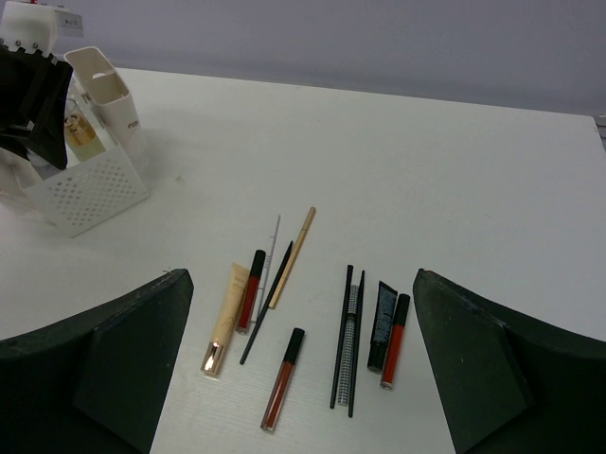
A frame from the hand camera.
1. In the camera's image, would moving the black tube near (382,317) straight to the right head it toward the tan tube near (225,317)?
No
2. After a horizontal flip of this photo, the gripper would be on which side of the black tube near (382,317): right or left?
Right
3. Looking through the wrist camera, on which side of the gripper would you not find the tan tube near (225,317): right or left?
Right
4. In which direction, right or left, would the box near (85,189) travel across the frame if it were taken away from the middle?
Left
